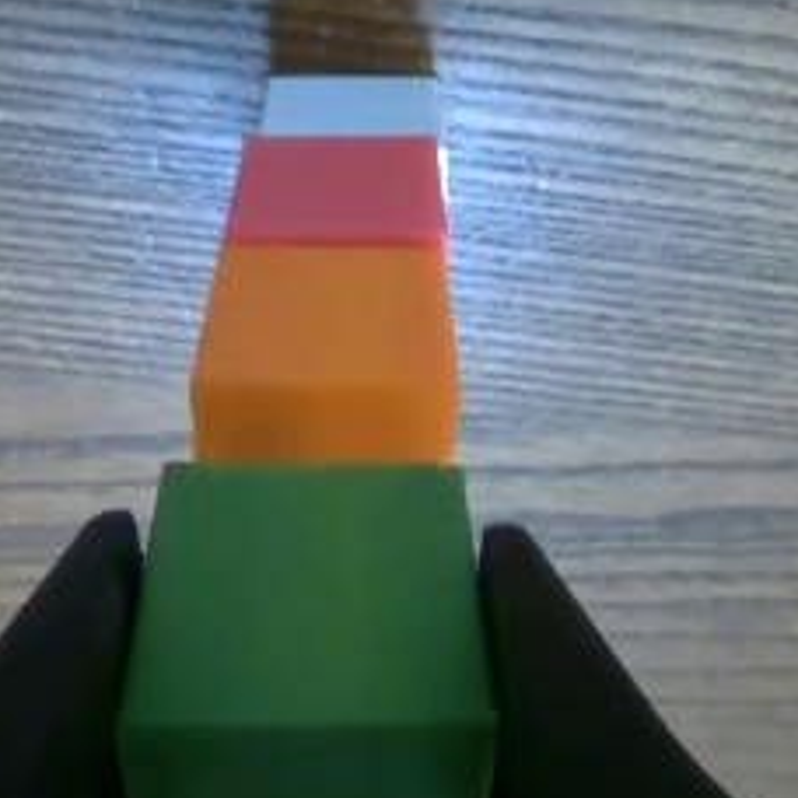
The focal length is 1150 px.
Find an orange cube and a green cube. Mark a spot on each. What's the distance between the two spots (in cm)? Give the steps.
Orange cube: pixel (330, 337), depth ≈ 11.3 cm
Green cube: pixel (306, 733), depth ≈ 7.4 cm
Gap across the image ≈ 2.2 cm
Depth gap = 11.3 - 7.4 = 3.9 cm
Total distance = √(gap across the image² + depth gap²) = √(2.2² + 3.9²) = 4.5 cm
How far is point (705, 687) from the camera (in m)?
0.238
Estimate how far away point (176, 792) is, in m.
0.064
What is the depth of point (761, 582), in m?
0.223
